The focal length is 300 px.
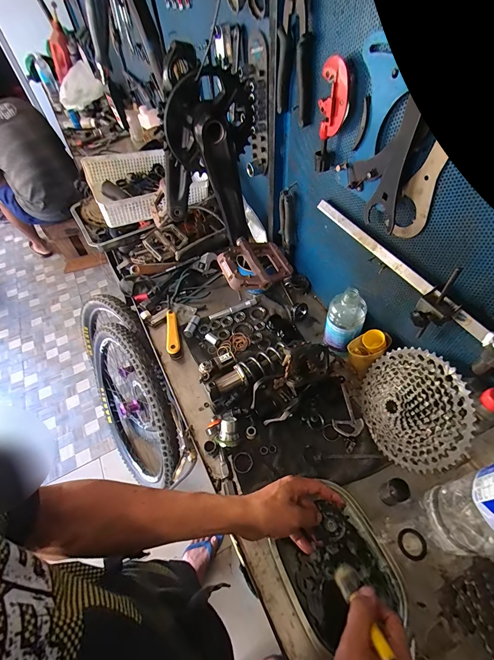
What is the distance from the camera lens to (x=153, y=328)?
76.7 centimetres

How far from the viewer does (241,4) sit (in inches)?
21.35

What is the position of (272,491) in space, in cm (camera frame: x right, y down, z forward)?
(3.6, 22.1, 41.1)

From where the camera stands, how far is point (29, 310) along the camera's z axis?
1.97 metres

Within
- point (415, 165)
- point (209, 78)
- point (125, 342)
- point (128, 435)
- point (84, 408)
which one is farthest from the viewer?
point (84, 408)

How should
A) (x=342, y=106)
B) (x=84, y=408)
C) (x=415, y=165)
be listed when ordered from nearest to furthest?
(x=415, y=165), (x=342, y=106), (x=84, y=408)

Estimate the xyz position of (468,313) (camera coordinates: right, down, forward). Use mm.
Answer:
(313, -23, 424)

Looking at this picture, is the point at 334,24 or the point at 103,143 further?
the point at 103,143

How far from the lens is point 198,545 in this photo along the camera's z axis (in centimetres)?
113.9

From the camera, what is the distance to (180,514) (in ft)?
1.22

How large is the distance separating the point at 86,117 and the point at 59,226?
68.4cm

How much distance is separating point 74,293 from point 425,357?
2331 millimetres

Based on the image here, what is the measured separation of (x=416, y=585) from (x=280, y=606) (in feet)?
0.66

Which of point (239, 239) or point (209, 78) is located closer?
point (209, 78)

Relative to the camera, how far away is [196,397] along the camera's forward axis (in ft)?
2.11

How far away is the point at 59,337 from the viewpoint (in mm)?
1841

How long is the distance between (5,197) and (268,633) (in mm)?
2520

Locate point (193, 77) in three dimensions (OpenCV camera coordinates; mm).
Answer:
(-61, -289, 344)

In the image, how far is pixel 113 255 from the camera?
0.89 m

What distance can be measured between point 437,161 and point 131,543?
605mm

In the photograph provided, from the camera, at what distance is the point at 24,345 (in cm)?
182.7

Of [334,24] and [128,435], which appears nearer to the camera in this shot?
[334,24]

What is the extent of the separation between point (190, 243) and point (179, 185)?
15.09 inches
